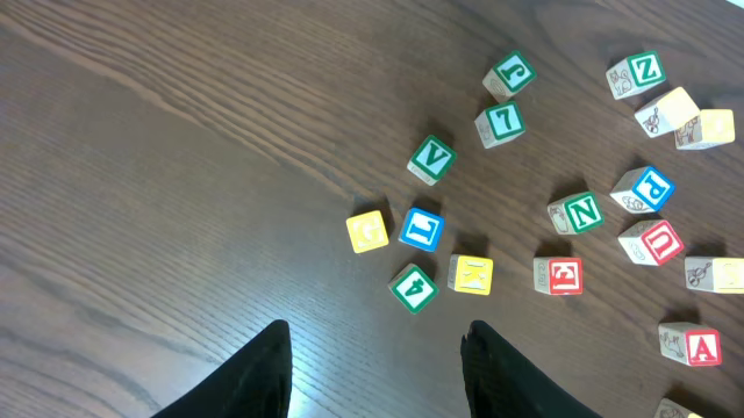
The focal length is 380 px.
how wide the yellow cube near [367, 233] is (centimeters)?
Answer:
I'd estimate 2.9 cm.
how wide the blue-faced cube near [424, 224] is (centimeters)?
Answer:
I'd estimate 3.1 cm.
